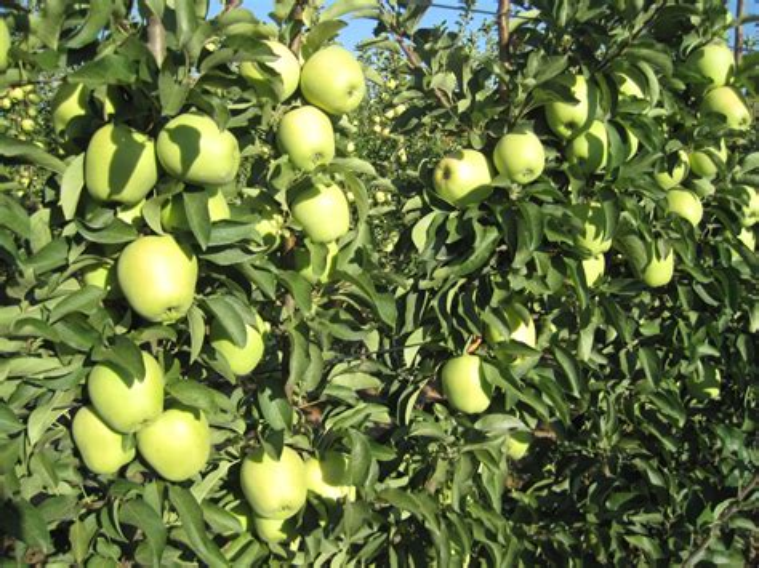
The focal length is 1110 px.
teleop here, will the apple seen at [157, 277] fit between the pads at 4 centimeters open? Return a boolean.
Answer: false
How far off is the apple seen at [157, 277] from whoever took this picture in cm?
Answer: ~97.7 centimeters
